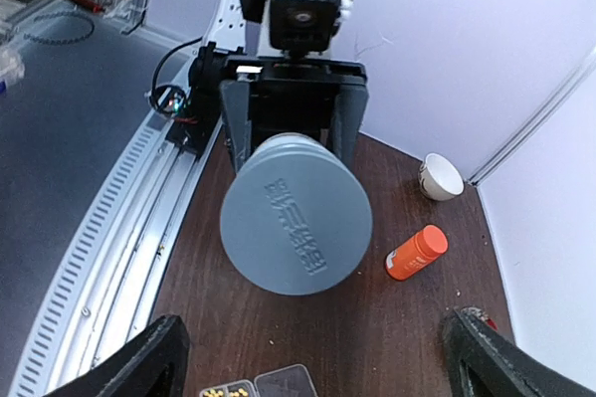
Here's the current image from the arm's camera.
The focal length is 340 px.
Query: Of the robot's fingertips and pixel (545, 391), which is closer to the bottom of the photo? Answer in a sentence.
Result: Pixel (545, 391) is nearer the bottom of the photo than the robot's fingertips.
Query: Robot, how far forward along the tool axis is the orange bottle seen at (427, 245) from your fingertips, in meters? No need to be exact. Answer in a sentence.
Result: The fingertips would come level with the orange bottle seen at (427, 245) after a forward move of 0.33 meters.
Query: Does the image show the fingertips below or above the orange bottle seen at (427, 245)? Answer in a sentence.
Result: In the image, the fingertips are below the orange bottle seen at (427, 245).
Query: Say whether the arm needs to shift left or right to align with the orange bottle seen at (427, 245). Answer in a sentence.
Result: Aligning the TCP with the orange bottle seen at (427, 245) requires a shift to the right.
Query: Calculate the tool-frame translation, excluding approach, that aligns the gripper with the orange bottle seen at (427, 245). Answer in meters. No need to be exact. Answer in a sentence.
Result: To center the orange bottle seen at (427, 245) on the tool axis, the gripper moves 0.17 meters right and 0.23 meters down.
